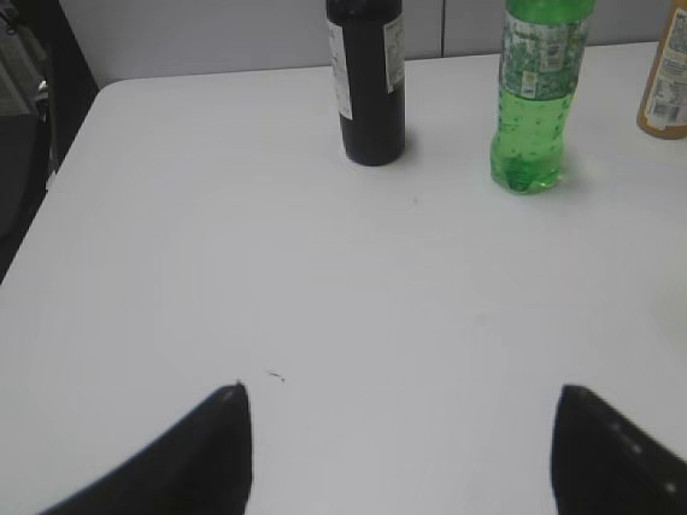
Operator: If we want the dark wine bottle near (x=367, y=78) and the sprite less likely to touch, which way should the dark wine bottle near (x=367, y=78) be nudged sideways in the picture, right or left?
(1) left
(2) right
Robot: (1)
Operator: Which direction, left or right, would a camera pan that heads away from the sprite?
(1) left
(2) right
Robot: (1)
